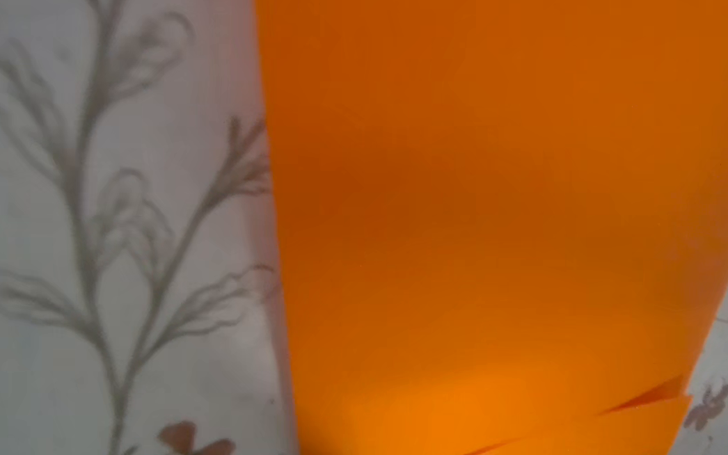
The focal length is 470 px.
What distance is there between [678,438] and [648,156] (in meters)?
0.092

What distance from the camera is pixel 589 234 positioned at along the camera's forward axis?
0.091 m

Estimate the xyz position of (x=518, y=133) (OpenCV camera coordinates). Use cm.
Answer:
(2.5, -1.4, 7.8)

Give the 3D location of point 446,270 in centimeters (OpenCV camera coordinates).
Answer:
(1.4, 0.7, 8.2)

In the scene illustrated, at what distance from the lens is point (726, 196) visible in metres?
0.106

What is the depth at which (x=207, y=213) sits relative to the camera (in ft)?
0.209

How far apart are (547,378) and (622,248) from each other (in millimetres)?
30

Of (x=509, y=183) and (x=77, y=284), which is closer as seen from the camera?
(x=77, y=284)

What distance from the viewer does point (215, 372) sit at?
71 mm

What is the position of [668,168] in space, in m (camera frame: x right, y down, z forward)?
(0.059, -0.010, 0.095)

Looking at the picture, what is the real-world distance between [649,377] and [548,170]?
0.068m

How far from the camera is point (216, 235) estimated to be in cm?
6.5

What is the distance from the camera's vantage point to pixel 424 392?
8.8 centimetres

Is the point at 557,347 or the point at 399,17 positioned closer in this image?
the point at 399,17

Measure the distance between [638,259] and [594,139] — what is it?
0.102 feet

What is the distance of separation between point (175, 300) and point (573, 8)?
0.072 m

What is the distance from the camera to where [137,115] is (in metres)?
0.057

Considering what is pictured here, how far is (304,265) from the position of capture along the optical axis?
0.071 m

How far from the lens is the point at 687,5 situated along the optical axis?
0.084 m
